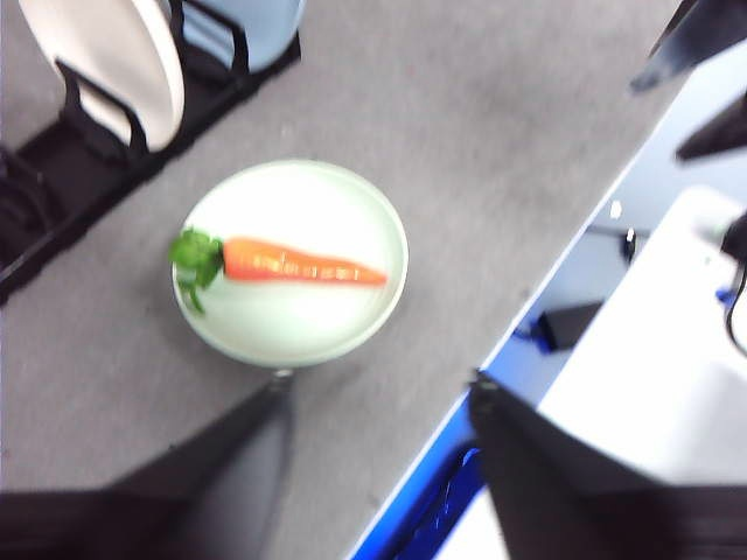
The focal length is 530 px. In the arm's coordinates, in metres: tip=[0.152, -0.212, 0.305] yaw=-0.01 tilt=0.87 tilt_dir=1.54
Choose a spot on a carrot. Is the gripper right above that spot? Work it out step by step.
Carrot: pixel (248, 259)
Spot straight below the gripper: (375, 515)
Error right in the image ~ -0.109 m
Error up in the image ~ 0.199 m
Image right, in the arm's axes = (cos(yaw), sin(yaw)) = (cos(-0.01), sin(-0.01)) = (1.000, -0.010)
Image up, in the arm's axes = (-sin(yaw), cos(yaw)) = (0.010, 1.000)
Move = error right * image right + error up * image up = -0.109 * (1.000, -0.010) + 0.199 * (0.010, 1.000) = (-0.107, 0.200) m
Target = tip + move = (0.152, -0.212) + (-0.107, 0.200) = (0.045, -0.012) m
Length of the move = sqrt((-0.107)**2 + 0.200**2) = 0.227 m
Lined up (within 0.02 m)? 0.227 >= 0.02, so no
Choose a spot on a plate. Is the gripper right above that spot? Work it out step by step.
Plate: pixel (312, 207)
Spot straight below the gripper: (375, 515)
Error right in the image ~ -0.060 m
Error up in the image ~ 0.267 m
Image right, in the arm's axes = (cos(yaw), sin(yaw)) = (cos(-0.01), sin(-0.01)) = (1.000, -0.010)
Image up, in the arm's axes = (-sin(yaw), cos(yaw)) = (0.010, 1.000)
Move = error right * image right + error up * image up = -0.060 * (1.000, -0.010) + 0.267 * (0.010, 1.000) = (-0.057, 0.268) m
Target = tip + move = (0.152, -0.212) + (-0.057, 0.268) = (0.095, 0.056) m
Length of the move = sqrt((-0.057)**2 + 0.268**2) = 0.274 m
Lined up (within 0.02 m)? 0.274 >= 0.02, so no
